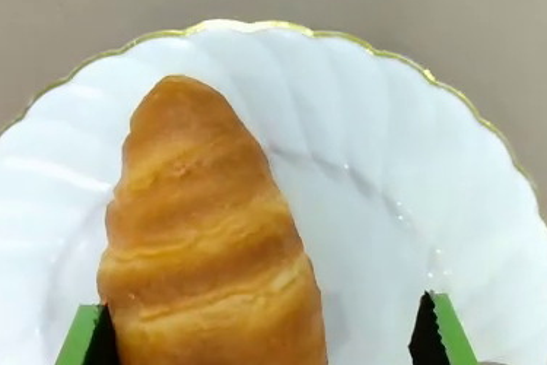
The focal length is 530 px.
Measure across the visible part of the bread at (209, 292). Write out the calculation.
Actual size ≈ 5.6 cm
Opposite edges: (111, 312), (312, 273)
Size in the image = √((312 − 111)² + (312 − 273)²) = 205 px
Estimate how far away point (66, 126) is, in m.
0.162
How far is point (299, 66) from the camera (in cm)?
15.6
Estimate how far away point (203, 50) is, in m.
0.156
